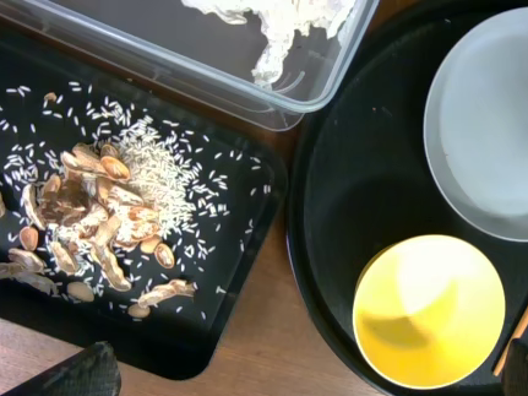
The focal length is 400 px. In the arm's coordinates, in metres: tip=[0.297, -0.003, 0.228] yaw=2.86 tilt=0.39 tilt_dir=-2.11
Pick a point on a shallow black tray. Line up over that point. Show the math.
Shallow black tray: at (164, 343)
Spot straight below the gripper: (285, 240)
Gap right in the image: about -0.098 m
Gap up in the image: about -0.086 m
Image right, in the arm's axes = (cos(yaw), sin(yaw)) = (cos(2.86), sin(2.86)) = (-0.961, 0.278)
Image up, in the arm's axes = (-sin(yaw), cos(yaw)) = (-0.278, -0.961)
Move = gap right * image right + gap up * image up = -0.098 * (-0.961, 0.278) + (-0.086) * (-0.278, -0.961) = (0.118, 0.055) m
New position = tip + move = (0.297, -0.003) + (0.118, 0.055) = (0.415, 0.052) m
Distance to move = sqrt(0.118^2 + 0.055^2) = 0.130 m
Already lined up (within 0.02 m)? 0.130 >= 0.02, so no
